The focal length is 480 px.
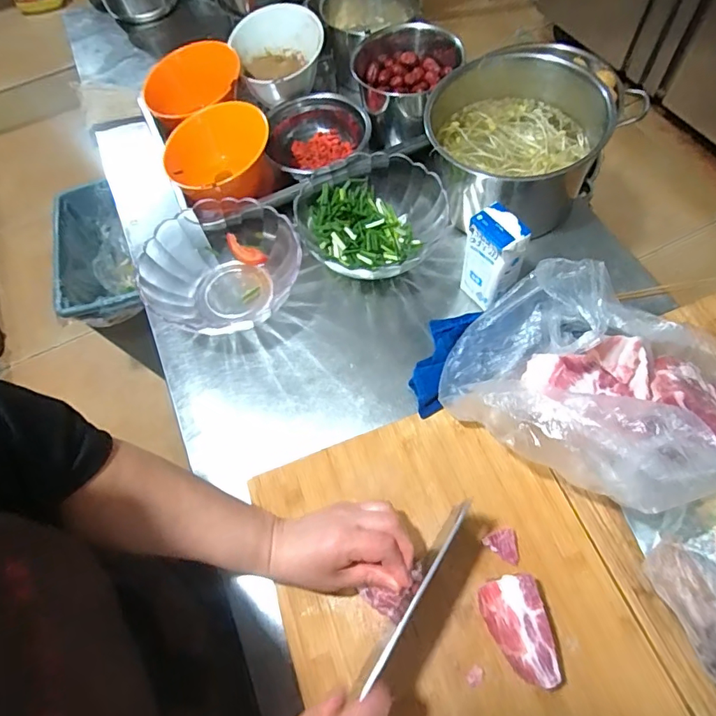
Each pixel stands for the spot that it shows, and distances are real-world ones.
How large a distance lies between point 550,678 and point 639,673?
0.296ft

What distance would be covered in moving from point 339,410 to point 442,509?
0.524 ft

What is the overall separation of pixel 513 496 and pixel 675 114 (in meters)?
2.114

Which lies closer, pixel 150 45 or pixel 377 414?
pixel 377 414

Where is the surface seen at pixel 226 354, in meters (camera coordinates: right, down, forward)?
(-0.165, -0.005, 0.611)

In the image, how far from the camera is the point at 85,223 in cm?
129.9

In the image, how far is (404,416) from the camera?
540 mm

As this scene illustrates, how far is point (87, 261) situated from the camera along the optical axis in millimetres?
1260

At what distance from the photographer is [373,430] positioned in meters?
0.534

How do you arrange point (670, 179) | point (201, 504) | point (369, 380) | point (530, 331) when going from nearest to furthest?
point (201, 504)
point (530, 331)
point (369, 380)
point (670, 179)

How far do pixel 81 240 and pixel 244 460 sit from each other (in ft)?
3.501

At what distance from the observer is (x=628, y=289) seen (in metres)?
0.604

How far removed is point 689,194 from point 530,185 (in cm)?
158.1

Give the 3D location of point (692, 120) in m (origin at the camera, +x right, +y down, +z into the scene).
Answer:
(1.313, -0.935, 1.862)

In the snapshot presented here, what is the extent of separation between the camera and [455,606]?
44.5 cm

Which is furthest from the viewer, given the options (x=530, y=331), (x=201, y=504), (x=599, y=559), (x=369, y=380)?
(x=369, y=380)

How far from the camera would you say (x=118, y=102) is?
2.864ft

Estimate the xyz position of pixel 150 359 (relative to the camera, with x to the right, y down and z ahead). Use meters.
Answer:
(-0.564, 0.005, 1.327)

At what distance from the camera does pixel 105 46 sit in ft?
3.352

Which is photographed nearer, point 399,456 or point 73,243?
point 399,456

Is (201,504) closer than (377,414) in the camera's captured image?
Yes

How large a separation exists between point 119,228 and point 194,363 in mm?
911

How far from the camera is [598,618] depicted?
1.428 ft
